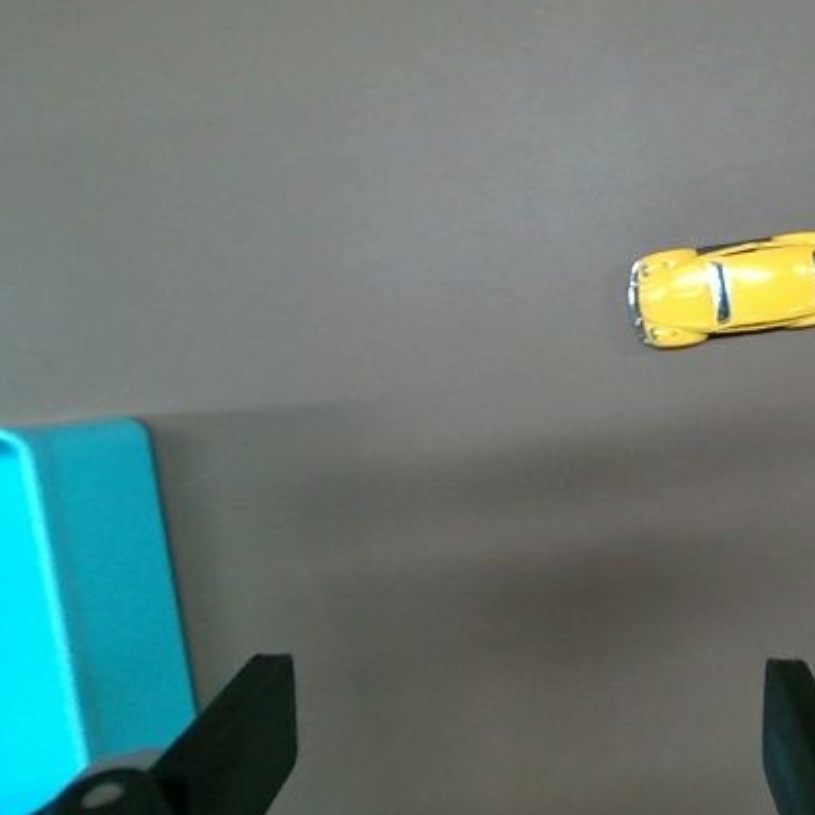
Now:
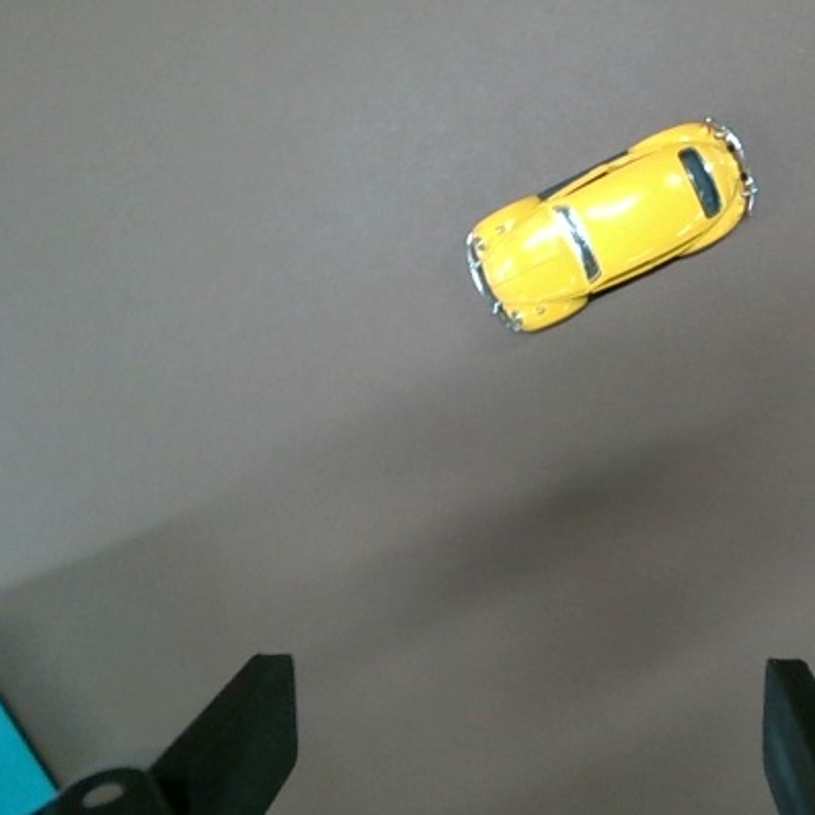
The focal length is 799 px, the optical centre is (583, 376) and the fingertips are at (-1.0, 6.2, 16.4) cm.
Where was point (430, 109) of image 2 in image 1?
[637, 162]
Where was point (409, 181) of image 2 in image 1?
[603, 209]
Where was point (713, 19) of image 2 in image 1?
out of view
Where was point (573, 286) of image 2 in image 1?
[705, 323]
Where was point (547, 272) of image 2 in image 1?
[687, 306]
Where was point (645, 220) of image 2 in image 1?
[773, 292]
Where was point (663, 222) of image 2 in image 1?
[785, 297]
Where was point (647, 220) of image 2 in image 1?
[774, 292]
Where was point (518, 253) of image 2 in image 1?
[668, 286]
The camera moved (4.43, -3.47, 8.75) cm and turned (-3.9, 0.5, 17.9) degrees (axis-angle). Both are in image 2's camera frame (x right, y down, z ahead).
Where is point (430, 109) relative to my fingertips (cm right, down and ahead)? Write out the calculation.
Match in image 1: (637, 162)
Lens distortion: small
Corrected for the turn = (637, 162) rotated by (3.9, -0.5, -17.9) degrees = (553, 98)
Parallax in x = 553 - 430 = 123 px
Pixels from centre = 553 - 583 = -30 px
Depth = (focal length × move right - pixels from centre × move ahead) / parallax = (799 × 4.43 - (-30) × 8.75) / 123 = (3539.57 - (-262.5)) / 123 = 3802.07 / 123 = 30.9 cm
Right of the camera = (x - centre x) × depth / focal length = (430 - 583) × 30.9 / 799 = -5.9 cm
Down from the camera = (y - centre y) × depth / focal length = (109 - 376) × 30.9 / 799 = -10.3 cm
From the fingertips = (right, down, depth) - fingertips = (-5.9, -10.3, 30.9) - (-1.0, 6.2, 16.4) = (-4.9, -16.5, 14.5) cm
Between the fingers? no
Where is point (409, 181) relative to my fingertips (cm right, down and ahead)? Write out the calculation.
Match in image 1: (603, 209)
Lens distortion: small
Corrected for the turn = (603, 209) rotated by (3.9, -0.5, -17.9) degrees = (535, 155)
Parallax in x = 535 - 409 = 126 px
Pixels from centre = 535 - 583 = -48 px
Depth = (focal length × move right - pixels from centre × move ahead) / parallax = (799 × 4.43 - (-48) × 8.75) / 126 = (3539.57 - (-420)) / 126 = 3959.57 / 126 = 31.4 cm
Right of the camera = (x - centre x) × depth / focal length = (409 - 583) × 31.4 / 799 = -6.8 cm
Down from the camera = (y - centre y) × depth / focal length = (181 - 376) × 31.4 / 799 = -7.7 cm
From the fingertips = (right, down, depth) - fingertips = (-6.8, -7.7, 31.4) - (-1.0, 6.2, 16.4) = (-5.8, -13.9, 15.0) cm
Between the fingers? no
